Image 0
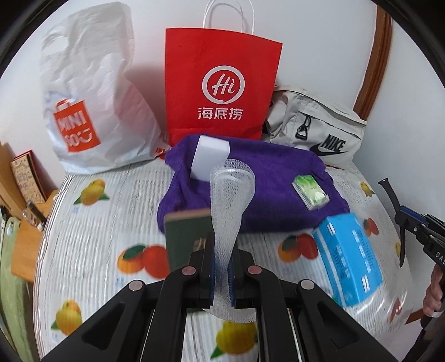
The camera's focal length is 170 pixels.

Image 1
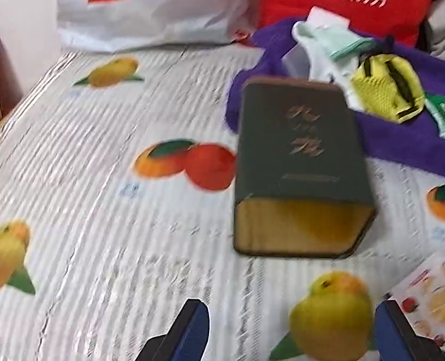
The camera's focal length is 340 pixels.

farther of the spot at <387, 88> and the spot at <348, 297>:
the spot at <387, 88>
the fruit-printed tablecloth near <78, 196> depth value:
25.0cm
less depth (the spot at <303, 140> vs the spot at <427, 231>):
the spot at <303, 140>
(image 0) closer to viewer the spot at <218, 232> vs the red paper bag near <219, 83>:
the spot at <218, 232>
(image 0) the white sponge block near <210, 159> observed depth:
27.4cm
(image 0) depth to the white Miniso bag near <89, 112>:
18.1cm
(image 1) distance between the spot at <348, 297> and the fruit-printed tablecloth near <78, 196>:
21.2cm
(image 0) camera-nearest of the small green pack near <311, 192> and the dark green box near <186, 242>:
the dark green box
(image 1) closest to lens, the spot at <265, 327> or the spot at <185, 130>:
the spot at <265, 327>
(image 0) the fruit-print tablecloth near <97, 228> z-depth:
23.0cm
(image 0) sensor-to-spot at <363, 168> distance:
54.3cm
